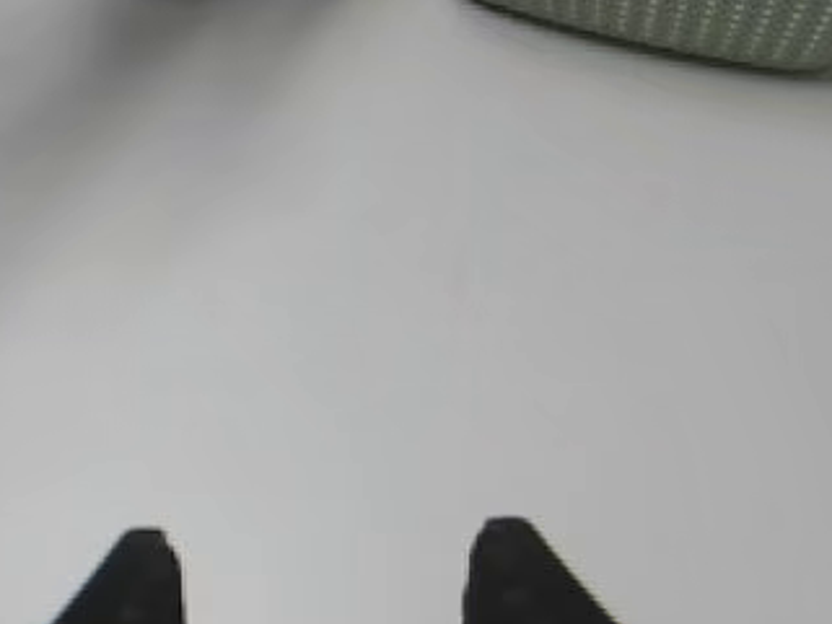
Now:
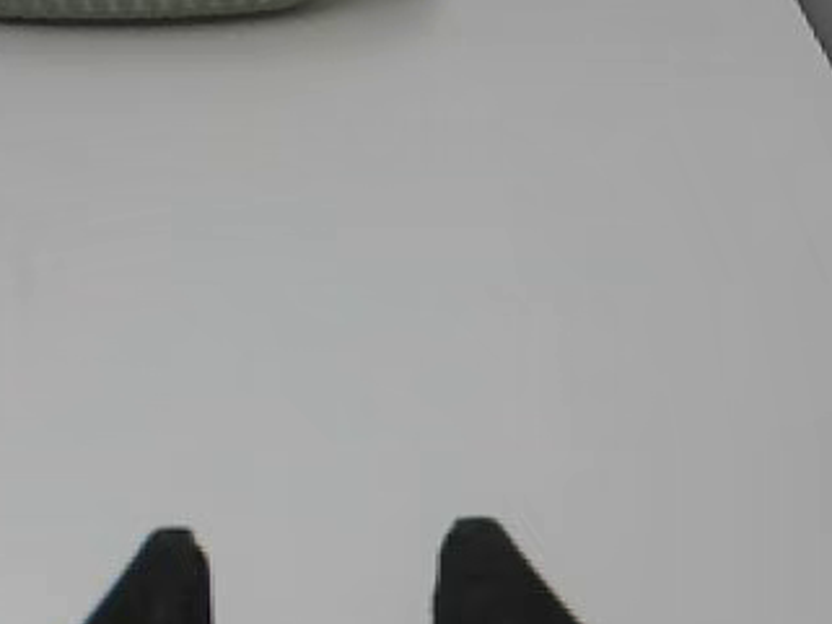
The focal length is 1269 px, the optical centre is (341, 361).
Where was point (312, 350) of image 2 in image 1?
[718, 425]
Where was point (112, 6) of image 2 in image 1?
[621, 26]
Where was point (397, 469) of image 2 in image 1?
[772, 578]
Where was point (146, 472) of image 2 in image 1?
[515, 488]
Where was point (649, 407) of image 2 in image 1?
out of view
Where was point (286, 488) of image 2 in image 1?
[649, 553]
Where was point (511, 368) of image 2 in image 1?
out of view
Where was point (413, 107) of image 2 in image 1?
out of view
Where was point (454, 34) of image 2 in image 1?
out of view
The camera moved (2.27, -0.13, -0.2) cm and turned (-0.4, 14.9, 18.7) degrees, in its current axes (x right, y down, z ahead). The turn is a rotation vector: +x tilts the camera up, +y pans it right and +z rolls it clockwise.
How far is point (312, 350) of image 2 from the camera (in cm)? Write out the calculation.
In image 1: (718, 425)
Lens distortion: small
With the camera's turn undone = (718, 425) rotated by (0.4, -14.9, -18.7) degrees = (382, 347)
Shift in x = 382 - 312 = 70 px
Pixels from centre = 382 - 341 = 41 px
Depth = (focal length · move right - pixels from centre · move ahead) / shift = (1269 · 2.27 - 41 · (-0.2)) / 70 = (2880.63 - (-8.2)) / 70 = 2888.83 / 70 = 41.3 cm
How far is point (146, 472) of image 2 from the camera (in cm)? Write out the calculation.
In image 1: (515, 488)
Lens distortion: small
With the camera's turn undone = (515, 488) rotated by (0.4, -14.9, -18.7) degrees = (219, 470)
Shift in x = 219 - 146 = 73 px
Pixels from centre = 219 - 341 = -122 px
Depth = (focal length · move right - pixels from centre · move ahead) / shift = (1269 · 2.27 - (-122) · (-0.2)) / 73 = (2880.63 - 24.4) / 73 = 2856.23 / 73 = 39.1 cm
